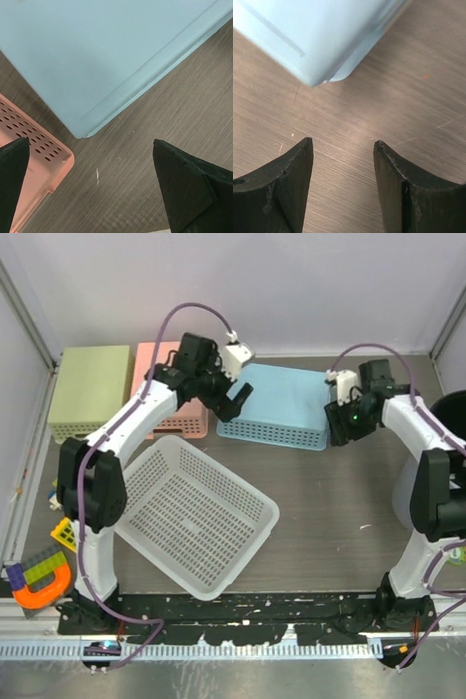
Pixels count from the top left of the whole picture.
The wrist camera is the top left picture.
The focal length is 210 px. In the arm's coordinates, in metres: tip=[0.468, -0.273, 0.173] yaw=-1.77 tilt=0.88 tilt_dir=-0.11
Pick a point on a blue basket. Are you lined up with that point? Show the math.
Blue basket: pixel (97, 53)
Going straight down, the gripper lands at: (104, 130)
Offset right in the picture ≈ -0.001 m
Offset up in the picture ≈ 0.082 m
Picture right, in the arm's axes = (cos(yaw), sin(yaw)) = (cos(-1.77), sin(-1.77)) = (-0.198, -0.980)
Picture up, in the arm's axes = (-sin(yaw), cos(yaw)) = (0.980, -0.198)
Move = offset right × picture right + offset up × picture up = -0.001 × (-0.198, -0.980) + 0.082 × (0.980, -0.198) = (0.081, -0.015) m
Target = tip + move = (0.468, -0.273) + (0.081, -0.015) = (0.549, -0.288) m
Length of the move = √(0.081² + (-0.015)²) = 0.082 m
Lined up (within 0.02 m)? 0.082 ≥ 0.02, so no
